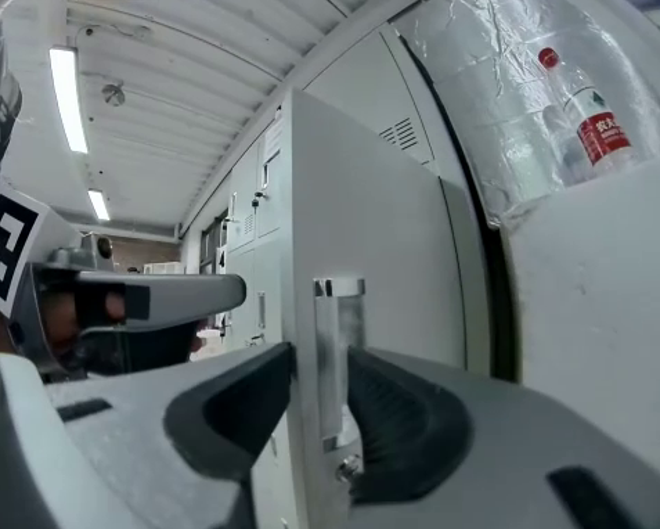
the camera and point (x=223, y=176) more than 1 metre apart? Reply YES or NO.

YES

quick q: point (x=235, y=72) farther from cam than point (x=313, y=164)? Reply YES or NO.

YES

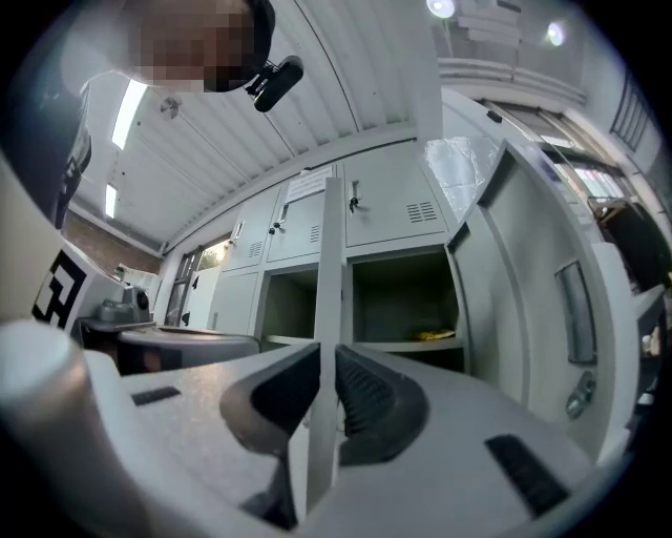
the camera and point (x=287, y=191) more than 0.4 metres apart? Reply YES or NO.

YES

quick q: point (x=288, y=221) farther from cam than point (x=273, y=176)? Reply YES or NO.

NO

